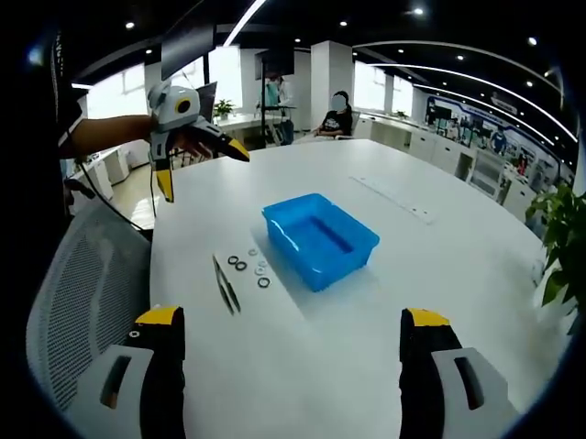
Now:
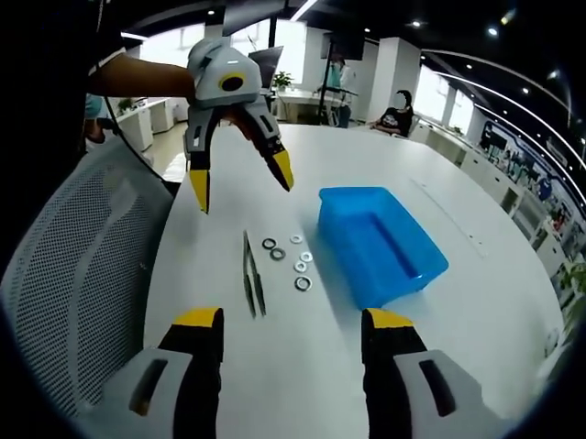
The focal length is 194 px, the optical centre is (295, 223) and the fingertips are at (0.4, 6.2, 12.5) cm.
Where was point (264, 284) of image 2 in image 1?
[235, 289]
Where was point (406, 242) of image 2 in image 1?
[343, 231]
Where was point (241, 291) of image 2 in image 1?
[219, 298]
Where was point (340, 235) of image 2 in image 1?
[285, 241]
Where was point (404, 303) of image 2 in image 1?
[353, 279]
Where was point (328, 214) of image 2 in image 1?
[273, 227]
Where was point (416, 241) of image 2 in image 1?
[350, 228]
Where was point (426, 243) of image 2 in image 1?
[358, 227]
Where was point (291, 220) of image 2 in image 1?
[246, 238]
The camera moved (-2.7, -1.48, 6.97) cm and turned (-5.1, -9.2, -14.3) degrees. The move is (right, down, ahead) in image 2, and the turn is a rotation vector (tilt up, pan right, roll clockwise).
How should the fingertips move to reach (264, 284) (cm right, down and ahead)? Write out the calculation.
Same point in image 1: (235, 289)
Lens distortion: too large to triangulate
Estimated depth: about 20.4 cm
Right of the camera: about -3.4 cm
Down from the camera: about 6.7 cm
Offset = (right, down, depth) - fingertips = (-3.4, 6.7, 20.4) - (0.4, 6.2, 12.5) = (-3.8, 0.5, 7.9) cm
Between the fingers? no
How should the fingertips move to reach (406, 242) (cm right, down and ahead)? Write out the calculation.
Same point in image 1: (343, 231)
Lens distortion: too large to triangulate
Estimated depth: about 24.6 cm
Right of the camera: about 16.0 cm
Down from the camera: about 2.7 cm
Offset = (right, down, depth) - fingertips = (16.0, 2.7, 24.6) - (0.4, 6.2, 12.5) = (15.6, -3.5, 12.1) cm
Between the fingers? no
